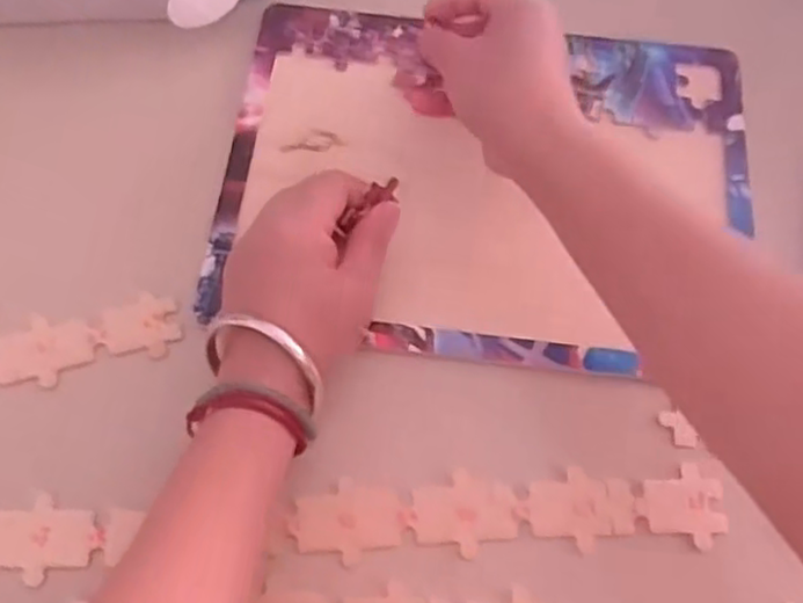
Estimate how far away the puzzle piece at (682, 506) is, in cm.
38.5
